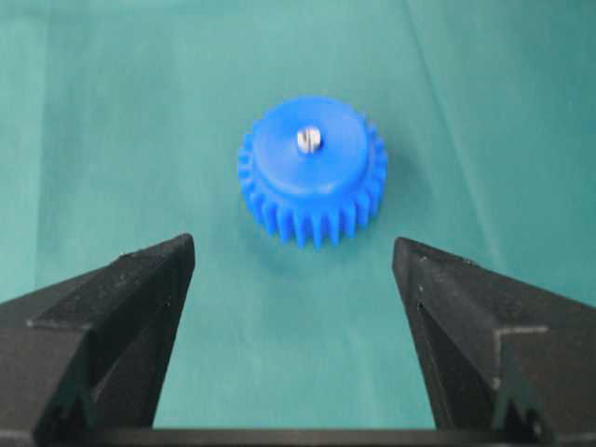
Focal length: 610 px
Q1. I'd like to know which is nearer the camera: the spot at pixel column 440, row 287 or the shaft @ column 309, row 139.
A1. the spot at pixel column 440, row 287

Q2. The spot at pixel column 32, row 304 and the spot at pixel column 338, row 406: which one is nearer to the camera?
A2. the spot at pixel column 32, row 304

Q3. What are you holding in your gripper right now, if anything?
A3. Nothing; the gripper is open

Q4. Is the spot at pixel column 474, row 270 nearer to the point the photo was taken from than the spot at pixel column 566, row 95?
A4. yes

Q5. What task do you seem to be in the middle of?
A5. Probably gear assembly or disassembly

Q6. Identify the one closer to the camera: the gear @ column 313, row 171 or the spot at pixel column 446, row 264.
A6. the spot at pixel column 446, row 264

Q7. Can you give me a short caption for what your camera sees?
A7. Blue gear on a green surface between gripper fingers

